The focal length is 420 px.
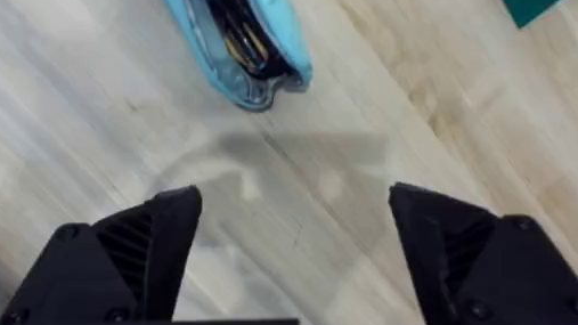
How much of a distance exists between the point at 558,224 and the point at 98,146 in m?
0.49

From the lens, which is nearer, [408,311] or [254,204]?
[254,204]

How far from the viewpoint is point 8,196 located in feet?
1.25

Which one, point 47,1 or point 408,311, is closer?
point 47,1

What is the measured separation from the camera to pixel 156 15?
38.0 cm

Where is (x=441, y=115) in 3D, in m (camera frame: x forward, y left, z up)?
(0.427, -0.157, 0.048)

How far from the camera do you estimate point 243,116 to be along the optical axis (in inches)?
15.77

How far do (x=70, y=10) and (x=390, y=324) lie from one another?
17.23 inches

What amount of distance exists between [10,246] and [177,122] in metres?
0.19

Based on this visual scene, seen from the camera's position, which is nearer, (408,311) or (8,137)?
(8,137)

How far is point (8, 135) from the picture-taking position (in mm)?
374

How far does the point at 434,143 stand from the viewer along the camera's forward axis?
0.43m

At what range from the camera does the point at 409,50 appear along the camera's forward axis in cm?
41.5

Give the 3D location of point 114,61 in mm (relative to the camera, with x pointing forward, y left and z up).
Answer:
(380, 158, 92)

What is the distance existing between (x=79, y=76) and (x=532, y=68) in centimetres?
44.8

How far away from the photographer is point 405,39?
413 millimetres

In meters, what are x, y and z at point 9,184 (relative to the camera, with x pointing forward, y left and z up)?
(0.379, 0.253, -0.020)

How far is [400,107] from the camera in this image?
420 mm

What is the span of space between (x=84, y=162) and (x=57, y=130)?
3.7 centimetres

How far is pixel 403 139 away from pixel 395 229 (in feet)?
0.31

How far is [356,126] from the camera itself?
1.366 ft
